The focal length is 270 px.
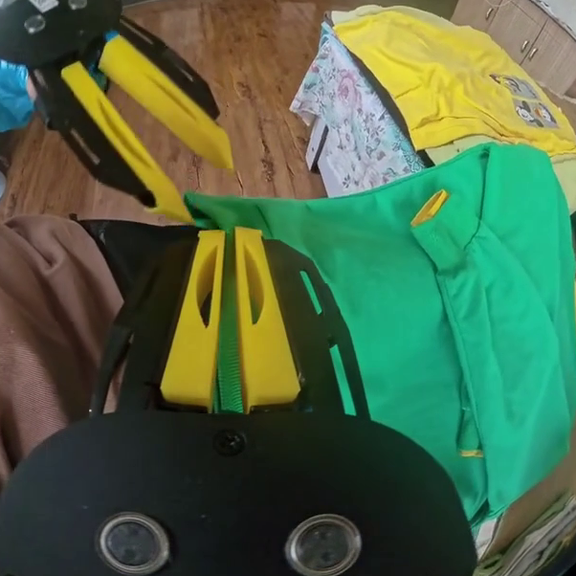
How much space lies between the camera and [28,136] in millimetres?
876

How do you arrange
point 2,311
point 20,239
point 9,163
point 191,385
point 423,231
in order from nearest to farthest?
point 191,385, point 2,311, point 20,239, point 423,231, point 9,163

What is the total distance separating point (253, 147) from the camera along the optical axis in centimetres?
106.2

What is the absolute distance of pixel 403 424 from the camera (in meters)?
0.298

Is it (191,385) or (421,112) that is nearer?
(191,385)

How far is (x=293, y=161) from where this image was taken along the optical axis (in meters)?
1.078

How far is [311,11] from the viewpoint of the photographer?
1.447 m

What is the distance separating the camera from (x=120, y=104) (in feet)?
3.246

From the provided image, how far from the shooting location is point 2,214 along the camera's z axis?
0.792 meters

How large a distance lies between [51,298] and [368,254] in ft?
0.993

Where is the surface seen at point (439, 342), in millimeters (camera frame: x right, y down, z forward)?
(189, 72, 314)

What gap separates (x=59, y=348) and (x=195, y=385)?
0.471 feet

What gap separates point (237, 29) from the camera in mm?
1275

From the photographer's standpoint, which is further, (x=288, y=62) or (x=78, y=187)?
(x=288, y=62)

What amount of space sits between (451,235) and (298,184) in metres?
0.859

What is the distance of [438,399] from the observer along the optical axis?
310 millimetres

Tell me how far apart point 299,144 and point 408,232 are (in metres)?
0.972

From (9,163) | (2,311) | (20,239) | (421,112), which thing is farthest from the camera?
(9,163)

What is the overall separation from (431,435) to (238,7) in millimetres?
2676

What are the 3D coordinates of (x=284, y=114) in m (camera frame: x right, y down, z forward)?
(0.014, -0.828, 1.129)

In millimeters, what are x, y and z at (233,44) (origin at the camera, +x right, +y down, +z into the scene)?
(-272, -1525, 1224)

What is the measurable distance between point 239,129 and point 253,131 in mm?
64

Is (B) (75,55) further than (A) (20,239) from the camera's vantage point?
No
